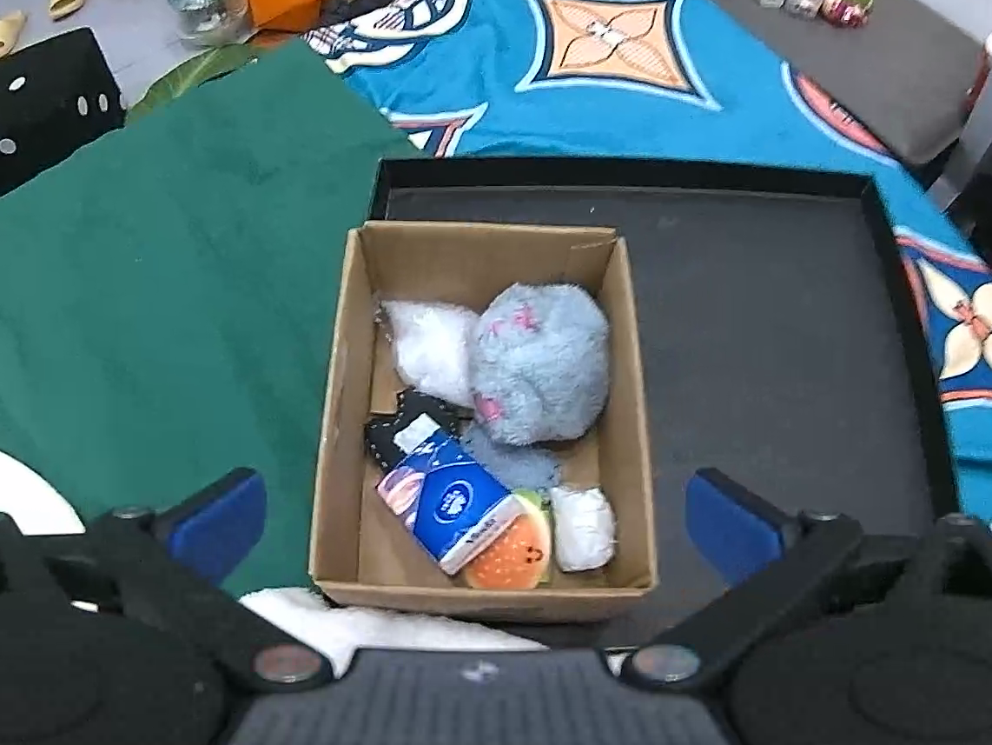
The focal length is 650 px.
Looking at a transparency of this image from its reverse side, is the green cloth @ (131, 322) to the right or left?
Right
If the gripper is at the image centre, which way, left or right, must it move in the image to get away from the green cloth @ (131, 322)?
Right
